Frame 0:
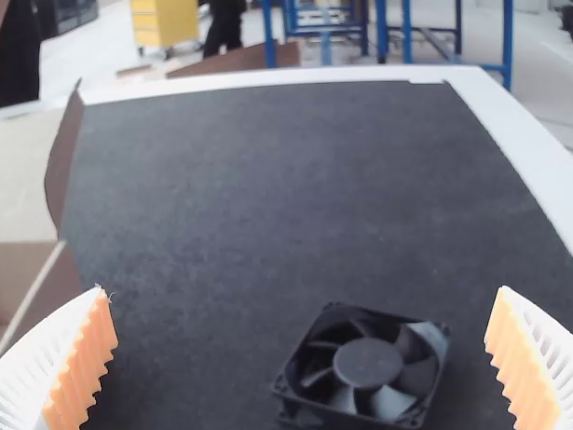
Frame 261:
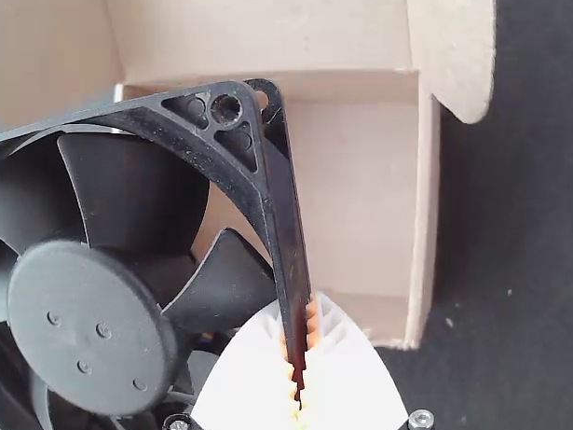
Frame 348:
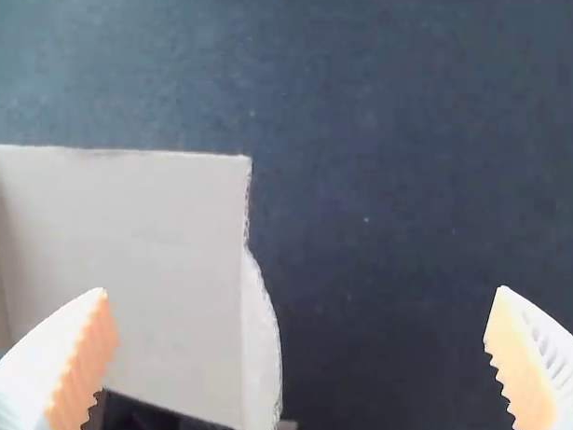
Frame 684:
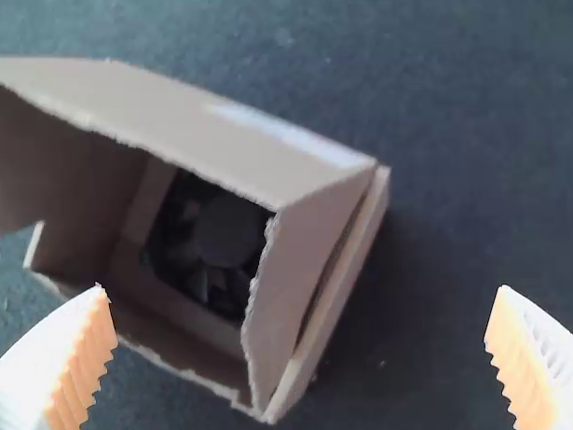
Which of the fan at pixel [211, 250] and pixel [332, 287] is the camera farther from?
the fan at pixel [211, 250]
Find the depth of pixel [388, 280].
318 mm
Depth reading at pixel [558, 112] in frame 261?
277 mm
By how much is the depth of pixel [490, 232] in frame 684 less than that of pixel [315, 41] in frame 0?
4674 mm
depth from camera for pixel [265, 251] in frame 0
477 mm
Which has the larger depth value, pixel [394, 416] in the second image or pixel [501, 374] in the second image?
pixel [501, 374] in the second image
